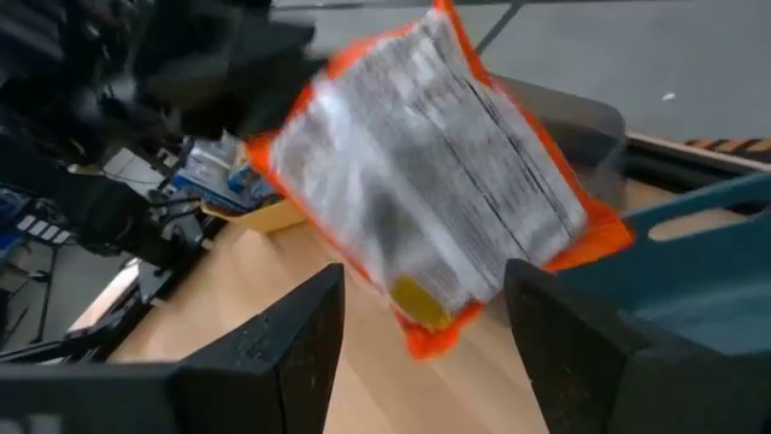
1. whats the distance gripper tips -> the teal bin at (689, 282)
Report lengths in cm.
Approximately 19.4 cm.
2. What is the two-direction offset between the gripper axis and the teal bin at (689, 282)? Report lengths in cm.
Right by 16.0 cm, down by 5.5 cm.
